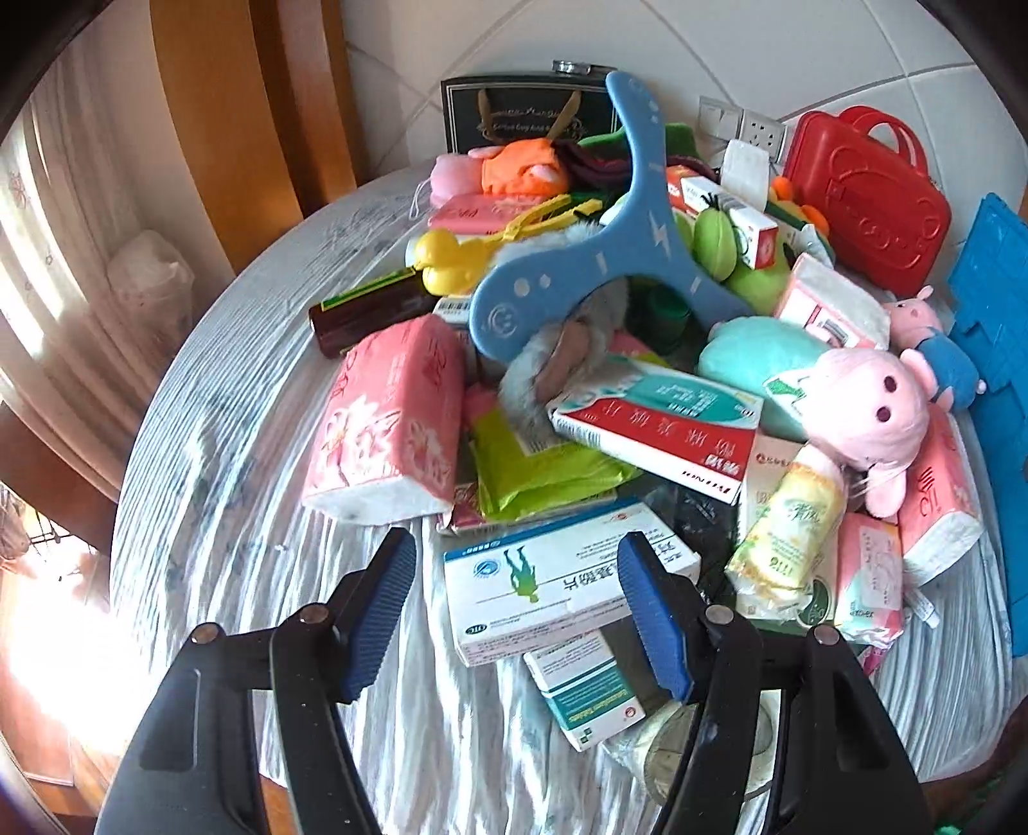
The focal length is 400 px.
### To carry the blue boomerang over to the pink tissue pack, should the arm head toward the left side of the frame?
yes

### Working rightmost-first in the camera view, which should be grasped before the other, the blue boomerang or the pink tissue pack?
the blue boomerang

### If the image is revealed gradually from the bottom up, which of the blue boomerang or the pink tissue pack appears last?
the blue boomerang

